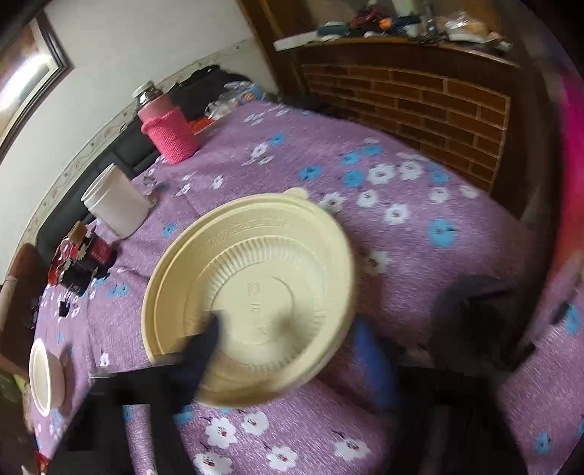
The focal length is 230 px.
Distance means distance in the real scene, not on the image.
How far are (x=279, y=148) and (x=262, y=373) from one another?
26.2 cm

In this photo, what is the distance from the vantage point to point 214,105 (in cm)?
99.9

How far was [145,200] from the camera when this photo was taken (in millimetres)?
327

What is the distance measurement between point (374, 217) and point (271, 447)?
0.626 ft

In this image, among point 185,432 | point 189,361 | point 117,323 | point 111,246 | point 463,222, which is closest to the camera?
point 189,361

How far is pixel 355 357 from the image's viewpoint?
0.124 meters

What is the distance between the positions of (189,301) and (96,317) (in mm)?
209

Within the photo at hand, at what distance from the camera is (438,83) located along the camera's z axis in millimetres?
474

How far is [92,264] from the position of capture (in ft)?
0.833

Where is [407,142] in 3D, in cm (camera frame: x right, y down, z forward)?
(43.9, -37.0, 74.8)

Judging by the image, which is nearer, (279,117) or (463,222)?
(463,222)

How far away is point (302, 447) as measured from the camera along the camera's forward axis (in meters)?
0.096

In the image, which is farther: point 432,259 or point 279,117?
point 279,117

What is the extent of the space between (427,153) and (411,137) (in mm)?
82

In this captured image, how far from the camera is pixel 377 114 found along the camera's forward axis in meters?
0.777

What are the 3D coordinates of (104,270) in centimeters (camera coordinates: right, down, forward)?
(-29.3, 4.5, 26.9)

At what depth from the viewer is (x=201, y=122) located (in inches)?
35.26

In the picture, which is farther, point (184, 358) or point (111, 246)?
point (111, 246)

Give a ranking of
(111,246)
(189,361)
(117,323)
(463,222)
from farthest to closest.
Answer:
(111,246), (117,323), (463,222), (189,361)

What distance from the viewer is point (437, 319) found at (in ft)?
0.400

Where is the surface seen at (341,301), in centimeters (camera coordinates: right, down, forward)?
(2.3, 3.0, 10.3)

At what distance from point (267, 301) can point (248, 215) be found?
0.067 meters

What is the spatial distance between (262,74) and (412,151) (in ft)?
5.357
